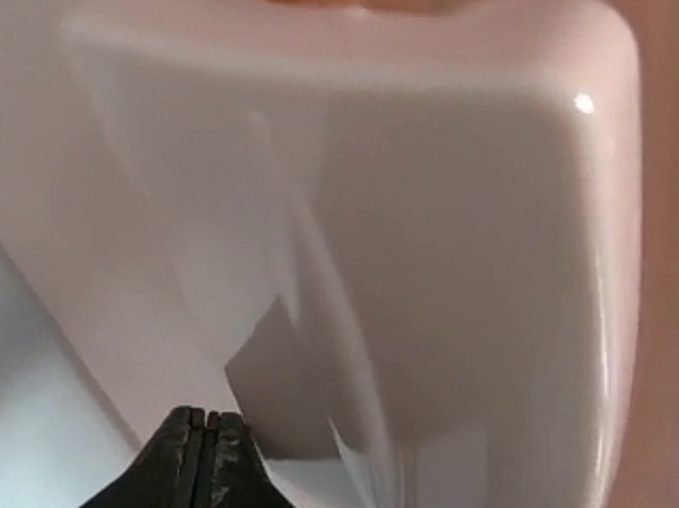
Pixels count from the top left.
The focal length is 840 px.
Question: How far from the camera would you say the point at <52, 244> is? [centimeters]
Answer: 17.4 centimeters

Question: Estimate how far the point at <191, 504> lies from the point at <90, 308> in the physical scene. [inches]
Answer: 3.9 inches

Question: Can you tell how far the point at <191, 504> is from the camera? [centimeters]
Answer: 9.4 centimeters

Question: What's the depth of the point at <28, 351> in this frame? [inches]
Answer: 7.6 inches

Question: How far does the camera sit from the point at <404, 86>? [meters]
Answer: 0.092 meters

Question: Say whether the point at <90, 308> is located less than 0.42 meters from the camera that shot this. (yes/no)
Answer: yes

